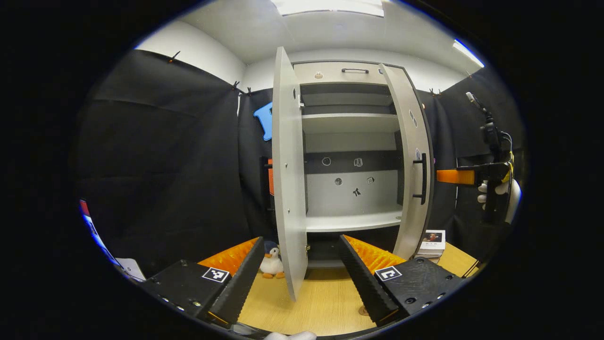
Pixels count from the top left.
pixel (221, 154) distance from lens: 90.1 centimeters
how much farther pixel (255, 203) is than pixel (200, 137): 35.7 centimeters
pixel (235, 101) observed depth: 100.5 centimeters
real distance pixel (388, 151) to pixel (182, 189): 111.8 centimeters
